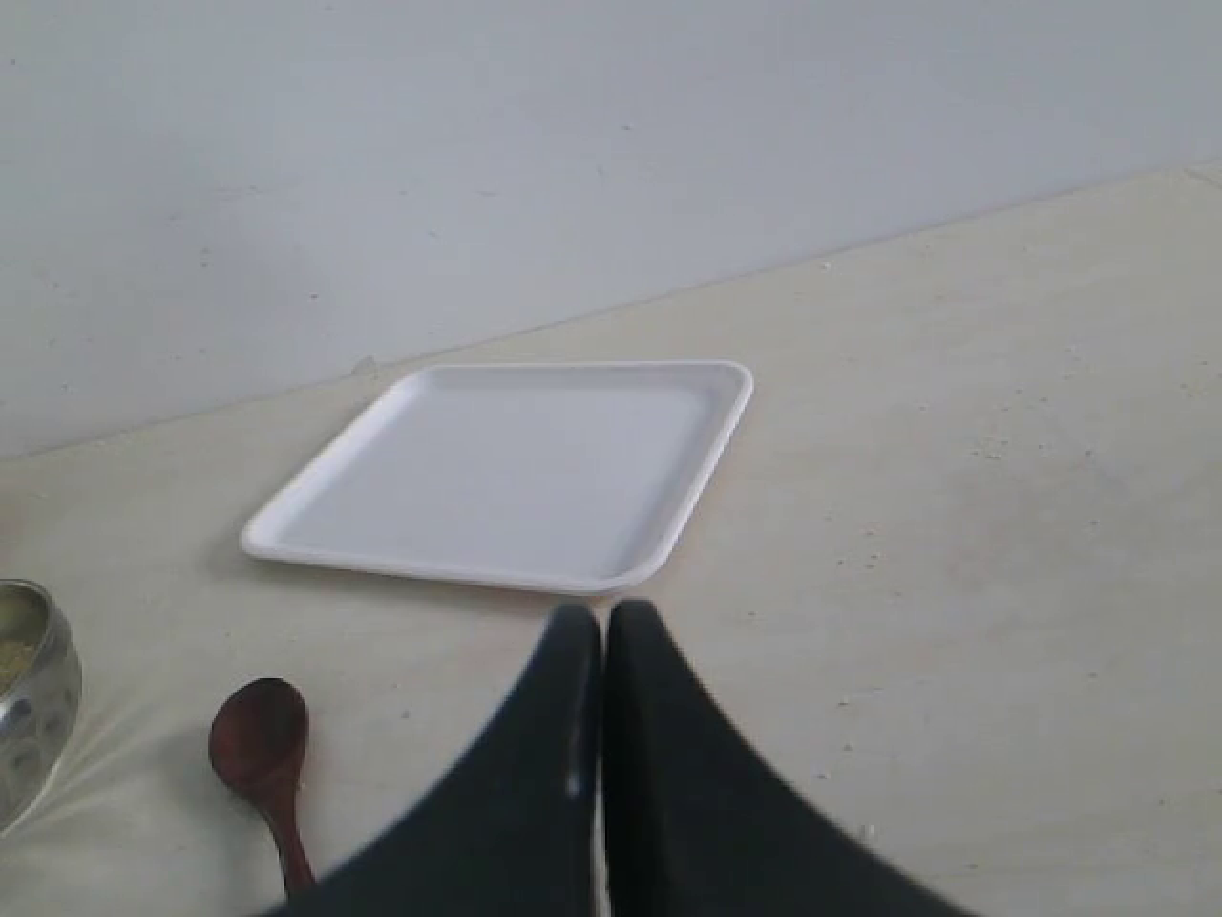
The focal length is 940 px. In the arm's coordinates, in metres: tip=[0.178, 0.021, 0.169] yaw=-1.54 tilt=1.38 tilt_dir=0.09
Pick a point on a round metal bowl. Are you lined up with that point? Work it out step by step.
Round metal bowl: at (41, 702)
Spot straight below the gripper: below the picture
Error right in the picture: about -0.284 m
Error up in the picture: about 0.188 m
Picture right, in the arm's axes = (cos(yaw), sin(yaw)) = (cos(-1.54), sin(-1.54)) = (0.031, -1.000)
Picture up, in the arm's axes = (-sin(yaw), cos(yaw)) = (1.000, 0.031)
Move = error right * picture right + error up * picture up = -0.284 * (0.031, -1.000) + 0.188 * (1.000, 0.031) = (0.179, 0.290) m
Goal = tip + move = (0.178, 0.021) + (0.179, 0.290) = (0.357, 0.311) m
Distance to move = sqrt(0.179^2 + 0.290^2) = 0.341 m
Lined up (within 0.02 m)? 0.341 >= 0.02, so no
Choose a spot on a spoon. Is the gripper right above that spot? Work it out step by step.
Spoon: at (260, 726)
Spot straight below the gripper: below the picture
Error right in the picture: about -0.199 m
Error up in the picture: about 0.180 m
Picture right, in the arm's axes = (cos(yaw), sin(yaw)) = (cos(-1.54), sin(-1.54)) = (0.031, -1.000)
Picture up, in the arm's axes = (-sin(yaw), cos(yaw)) = (1.000, 0.031)
Move = error right * picture right + error up * picture up = -0.199 * (0.031, -1.000) + 0.180 * (1.000, 0.031) = (0.174, 0.205) m
Goal = tip + move = (0.178, 0.021) + (0.174, 0.205) = (0.352, 0.226) m
Distance to move = sqrt(0.174^2 + 0.205^2) = 0.269 m
Lined up (within 0.02 m)? 0.269 >= 0.02, so no
